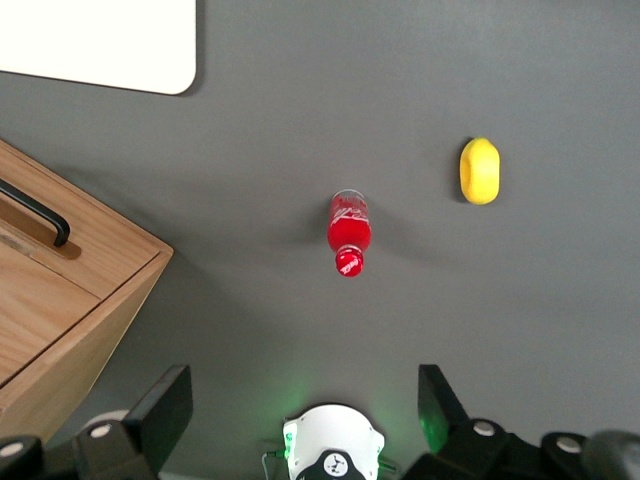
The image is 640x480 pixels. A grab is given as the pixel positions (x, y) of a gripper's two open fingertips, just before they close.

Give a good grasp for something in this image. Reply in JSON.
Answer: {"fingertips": [[327, 254], [372, 253]]}

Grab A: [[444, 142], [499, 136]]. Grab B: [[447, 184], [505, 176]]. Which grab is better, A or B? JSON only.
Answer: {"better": "B", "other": "slips"}

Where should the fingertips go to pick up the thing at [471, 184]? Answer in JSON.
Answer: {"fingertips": [[449, 178], [503, 170]]}

